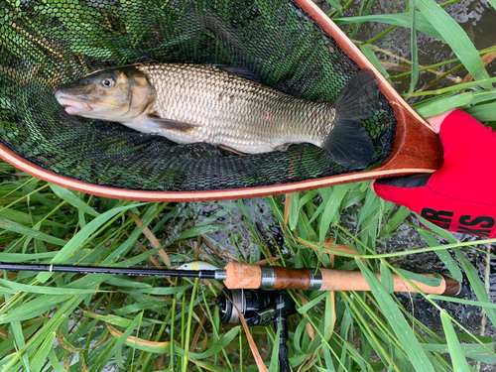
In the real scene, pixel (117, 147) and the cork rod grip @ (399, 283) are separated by 36 cm, point to point.
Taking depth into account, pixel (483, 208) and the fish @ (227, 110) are 30 cm apart.
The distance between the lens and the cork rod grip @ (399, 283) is 52 cm.
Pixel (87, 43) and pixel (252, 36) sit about 19 cm from each other.
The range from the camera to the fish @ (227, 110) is 55 cm.
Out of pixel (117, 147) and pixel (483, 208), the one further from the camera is pixel (117, 147).
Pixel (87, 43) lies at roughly 52 cm from the camera.
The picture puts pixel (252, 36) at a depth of 52 cm.
